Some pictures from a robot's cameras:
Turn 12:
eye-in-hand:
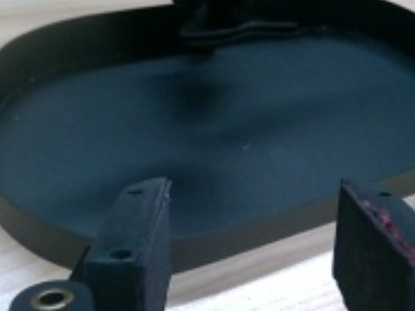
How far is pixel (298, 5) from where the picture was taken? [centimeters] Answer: 33.8 cm
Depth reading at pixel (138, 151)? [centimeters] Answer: 25.4 cm
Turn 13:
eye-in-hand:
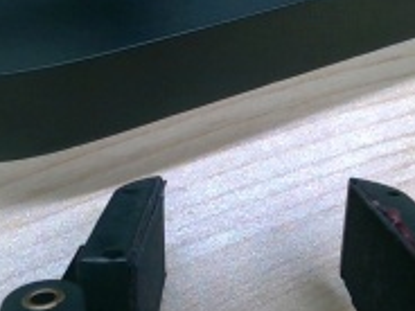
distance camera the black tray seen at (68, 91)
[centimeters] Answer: 10.7 cm
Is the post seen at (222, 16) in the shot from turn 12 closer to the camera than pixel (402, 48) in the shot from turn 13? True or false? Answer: false
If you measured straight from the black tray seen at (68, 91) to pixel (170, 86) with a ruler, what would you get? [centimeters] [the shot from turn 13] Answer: 2.6 cm
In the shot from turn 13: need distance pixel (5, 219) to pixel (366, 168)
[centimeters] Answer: 9.1 cm
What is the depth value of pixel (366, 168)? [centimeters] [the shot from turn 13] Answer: 13.0 cm
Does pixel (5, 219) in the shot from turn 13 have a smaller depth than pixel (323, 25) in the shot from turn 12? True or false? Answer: true
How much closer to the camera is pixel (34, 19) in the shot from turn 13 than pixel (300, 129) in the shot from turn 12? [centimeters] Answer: 13.8 cm
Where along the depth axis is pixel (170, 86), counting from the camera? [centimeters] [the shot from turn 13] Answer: 12.1 cm
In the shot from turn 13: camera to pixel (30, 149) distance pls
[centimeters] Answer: 11.9 cm
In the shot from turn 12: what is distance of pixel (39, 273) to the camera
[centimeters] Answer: 20.2 cm
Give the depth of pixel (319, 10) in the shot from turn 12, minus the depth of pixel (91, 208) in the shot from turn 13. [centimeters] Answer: 23.1 cm
